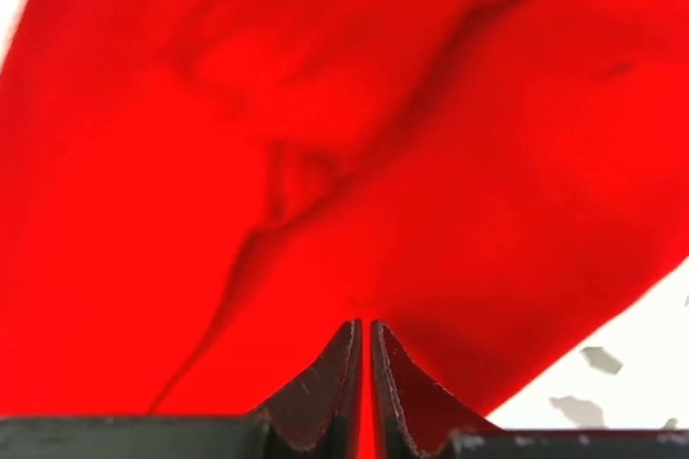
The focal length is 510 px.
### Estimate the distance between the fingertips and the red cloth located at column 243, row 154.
7.0cm

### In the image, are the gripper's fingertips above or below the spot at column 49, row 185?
below

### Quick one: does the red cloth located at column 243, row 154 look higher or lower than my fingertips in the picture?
higher

